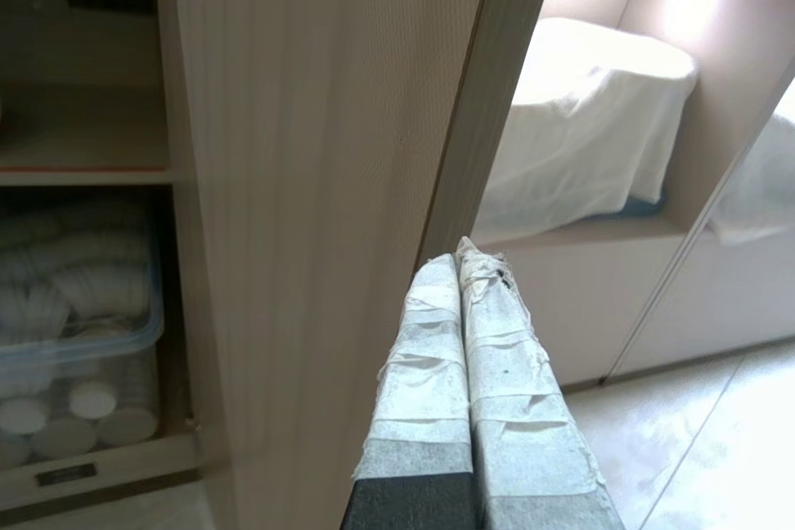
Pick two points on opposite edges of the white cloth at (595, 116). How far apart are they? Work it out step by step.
Physical size ~ 34.8 cm
Edge pixels: (562, 225), (622, 32)
Size in pixels = sqrt((622 - 562)**2 + (225 - 32)**2) = 202 px
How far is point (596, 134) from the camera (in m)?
0.85
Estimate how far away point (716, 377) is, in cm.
141.0
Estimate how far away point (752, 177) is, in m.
0.99
